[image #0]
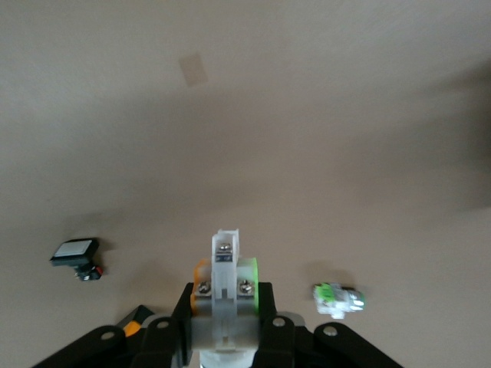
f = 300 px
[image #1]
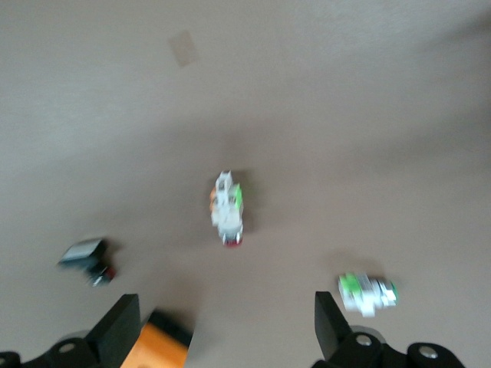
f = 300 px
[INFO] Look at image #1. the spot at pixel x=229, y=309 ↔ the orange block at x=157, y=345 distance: 104 millimetres.
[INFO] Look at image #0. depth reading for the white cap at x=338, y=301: 387 millimetres.
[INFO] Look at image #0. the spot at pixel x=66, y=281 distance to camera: 432 millimetres.
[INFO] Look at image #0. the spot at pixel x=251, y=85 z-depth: 313 millimetres.
